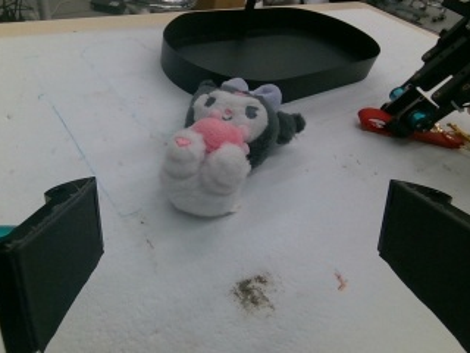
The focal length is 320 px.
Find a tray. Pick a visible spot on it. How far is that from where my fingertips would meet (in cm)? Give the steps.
Where the fingertips would meet: pixel (235, 197), depth ≈ 11.4 cm
Tray: pixel (285, 47), depth ≈ 42.3 cm
Ahead = object depth - fingertip depth = 42.3 - 11.4 = 30.9 cm
Right of the fingertips ≈ 9.3 cm
Down from the fingertips ≈ -17.9 cm
Total distance = sqrt(ahead^2 + right^2 + down^2) = sqrt(30.9^2 + 9.3^2 + (-17.9)^2) = 36.9 cm
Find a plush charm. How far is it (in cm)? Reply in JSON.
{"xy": [237, 125], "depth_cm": 20.1}
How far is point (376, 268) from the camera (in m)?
0.201
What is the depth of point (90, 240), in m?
0.087
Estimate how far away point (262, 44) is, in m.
0.416
